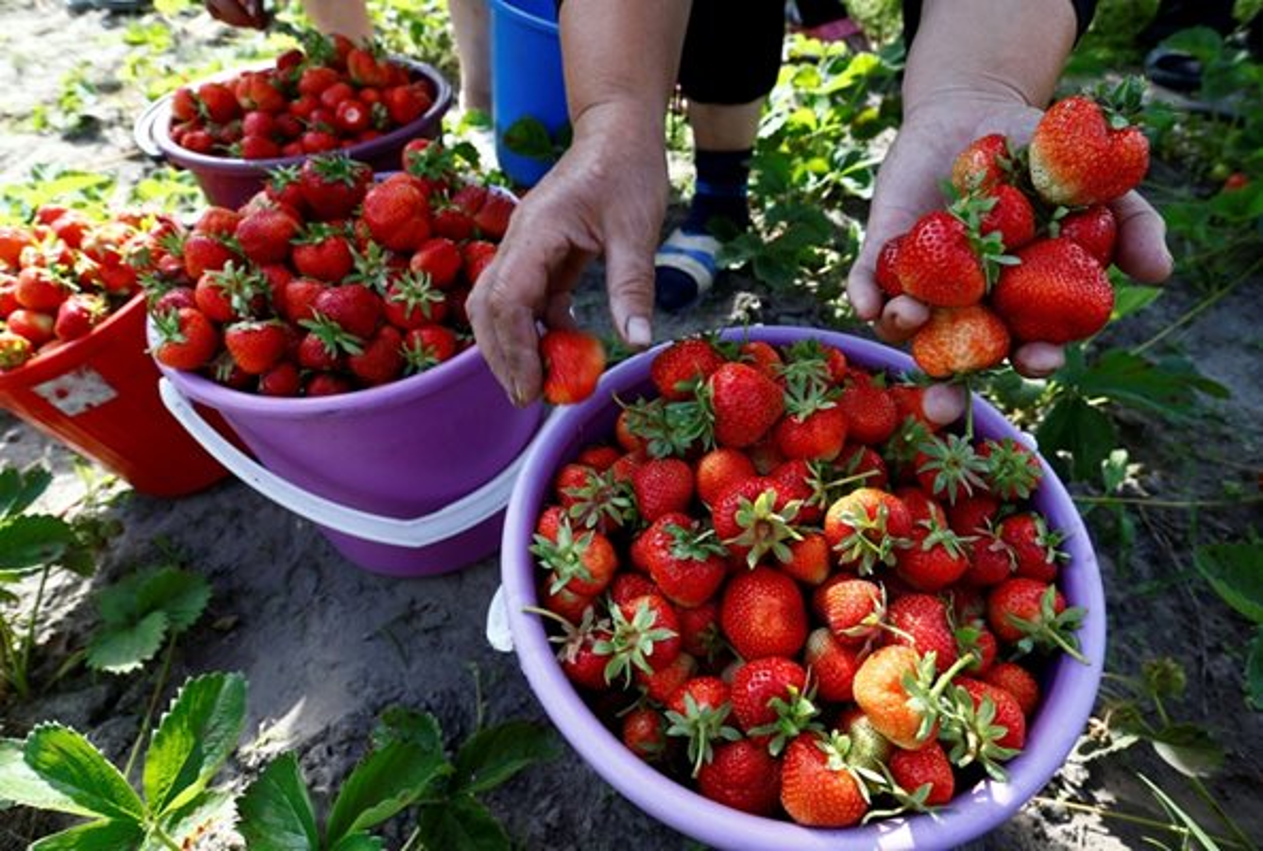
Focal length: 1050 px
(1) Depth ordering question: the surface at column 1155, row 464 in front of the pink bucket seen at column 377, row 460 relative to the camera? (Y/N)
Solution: N
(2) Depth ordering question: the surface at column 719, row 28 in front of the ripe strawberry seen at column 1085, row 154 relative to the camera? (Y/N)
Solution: N
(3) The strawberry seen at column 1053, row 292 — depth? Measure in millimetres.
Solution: Roughly 442 millimetres
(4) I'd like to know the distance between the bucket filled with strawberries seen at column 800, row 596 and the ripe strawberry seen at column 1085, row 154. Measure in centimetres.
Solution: Roughly 22.4 centimetres
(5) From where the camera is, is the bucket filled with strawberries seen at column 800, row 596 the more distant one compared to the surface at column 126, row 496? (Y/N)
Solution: N
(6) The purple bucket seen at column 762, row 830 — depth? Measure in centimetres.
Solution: Roughly 41.6 centimetres
